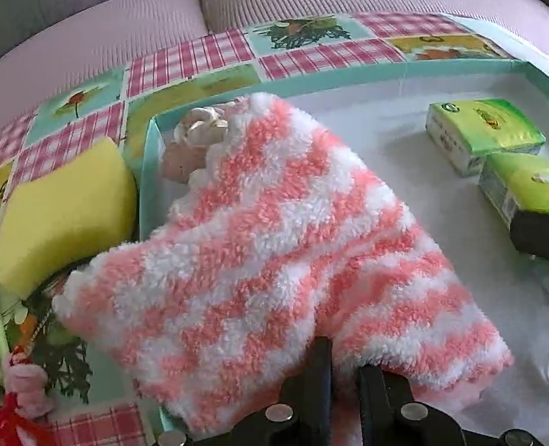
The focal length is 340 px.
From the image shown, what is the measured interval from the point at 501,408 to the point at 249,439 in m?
0.11

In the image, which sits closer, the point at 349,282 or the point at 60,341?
the point at 349,282

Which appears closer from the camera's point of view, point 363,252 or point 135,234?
point 363,252

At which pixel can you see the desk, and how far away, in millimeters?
(185, 60), 301 millimeters

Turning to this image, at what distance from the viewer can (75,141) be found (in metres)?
0.25

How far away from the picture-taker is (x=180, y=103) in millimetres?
257

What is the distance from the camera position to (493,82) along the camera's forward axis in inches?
8.52

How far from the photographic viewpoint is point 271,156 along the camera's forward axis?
0.374 feet

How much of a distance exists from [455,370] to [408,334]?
22 millimetres

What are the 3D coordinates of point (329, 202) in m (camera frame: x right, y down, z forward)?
(0.018, -0.007, 0.114)

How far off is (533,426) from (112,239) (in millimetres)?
215

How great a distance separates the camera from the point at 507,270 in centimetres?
13.6

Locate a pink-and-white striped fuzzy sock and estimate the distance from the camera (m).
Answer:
(252,244), 0.105 m

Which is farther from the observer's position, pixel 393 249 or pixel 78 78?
pixel 78 78

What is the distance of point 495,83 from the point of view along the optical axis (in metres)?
0.22

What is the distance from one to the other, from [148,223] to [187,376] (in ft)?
0.25

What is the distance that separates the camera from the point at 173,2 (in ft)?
1.75

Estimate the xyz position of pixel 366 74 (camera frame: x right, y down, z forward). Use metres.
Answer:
(0.057, -0.100, 0.206)

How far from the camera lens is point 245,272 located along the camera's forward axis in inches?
4.21
